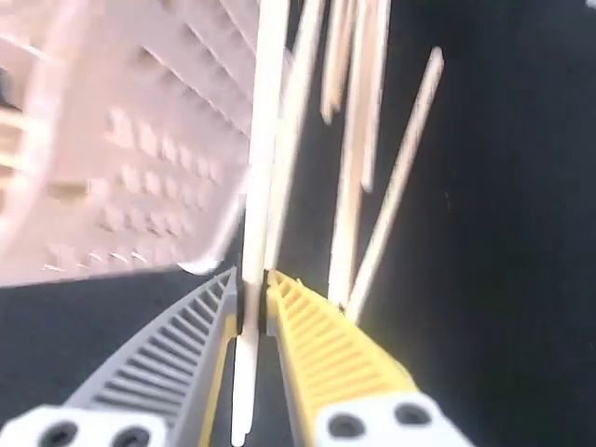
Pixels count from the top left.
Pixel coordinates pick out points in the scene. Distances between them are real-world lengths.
1. What's the as-the-crow-flies distance from the point at 145,424 to the point at 347,204?
0.204 meters
2. Depth to the point at 354,410, please.
0.075 meters
3. I want the one farther from the camera, the point at 145,424 or the point at 467,186.
the point at 467,186
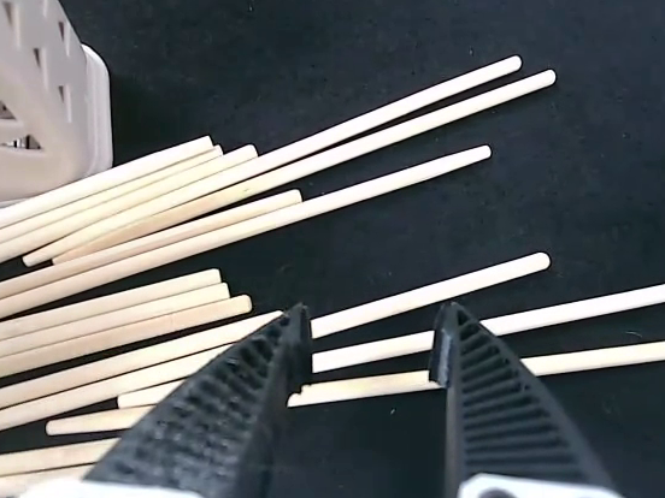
4. What's the as-the-crow-flies distance from the point at 334,446 to the point at 586,209?
0.112 meters
5. Depth to the point at 306,449, please.
0.156 meters
6. I want the one farther from the camera, the point at 586,209 or the point at 390,58.
the point at 390,58
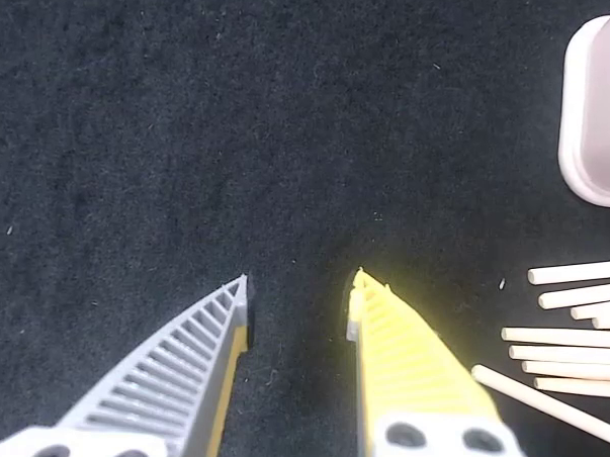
7. What's the as-the-crow-flies distance from the point at 111,318 to the point at 351,357?
0.085 meters
8. Depth to the point at 609,93, please.
0.151 meters
